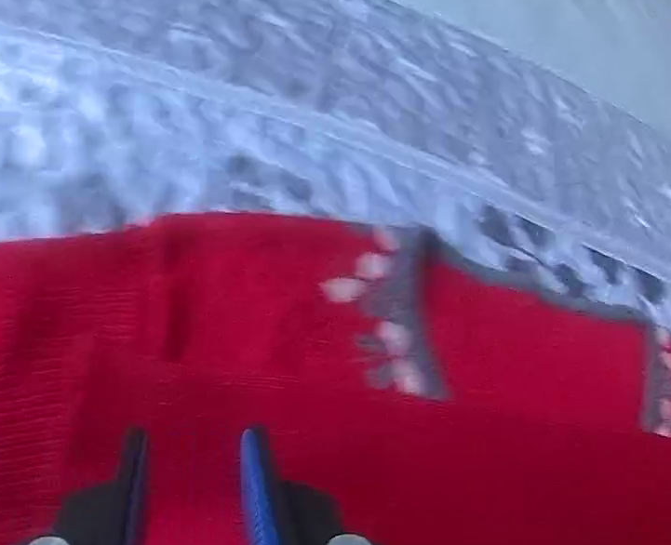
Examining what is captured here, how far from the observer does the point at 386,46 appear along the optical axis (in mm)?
351

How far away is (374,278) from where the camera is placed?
246mm

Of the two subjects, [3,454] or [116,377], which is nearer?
[3,454]

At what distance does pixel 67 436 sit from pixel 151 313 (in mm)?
55

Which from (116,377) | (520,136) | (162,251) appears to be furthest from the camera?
(520,136)

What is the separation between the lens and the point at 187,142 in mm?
251

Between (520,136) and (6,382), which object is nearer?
(6,382)

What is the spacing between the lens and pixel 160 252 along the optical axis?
0.696ft

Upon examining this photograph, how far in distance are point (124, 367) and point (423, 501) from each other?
0.119 metres

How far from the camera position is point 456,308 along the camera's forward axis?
0.844ft

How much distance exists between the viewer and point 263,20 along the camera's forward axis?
12.68 inches

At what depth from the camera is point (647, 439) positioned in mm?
253

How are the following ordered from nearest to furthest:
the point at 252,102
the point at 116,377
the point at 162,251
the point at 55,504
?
the point at 55,504 < the point at 116,377 < the point at 162,251 < the point at 252,102

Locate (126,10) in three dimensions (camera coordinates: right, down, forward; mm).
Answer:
(-111, -152, 286)

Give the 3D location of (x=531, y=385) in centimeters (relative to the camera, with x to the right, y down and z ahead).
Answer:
(9.2, 5.0, 25.1)

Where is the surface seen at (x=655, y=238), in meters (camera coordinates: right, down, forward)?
(0.223, -0.024, 0.350)

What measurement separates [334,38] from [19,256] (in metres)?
0.235

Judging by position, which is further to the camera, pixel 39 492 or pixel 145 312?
pixel 145 312

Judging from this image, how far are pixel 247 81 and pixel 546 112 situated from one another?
0.216 meters

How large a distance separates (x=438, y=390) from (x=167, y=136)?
163 mm

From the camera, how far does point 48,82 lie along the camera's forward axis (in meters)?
0.239

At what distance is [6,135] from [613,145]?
1.297ft

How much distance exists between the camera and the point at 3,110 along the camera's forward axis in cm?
22.1
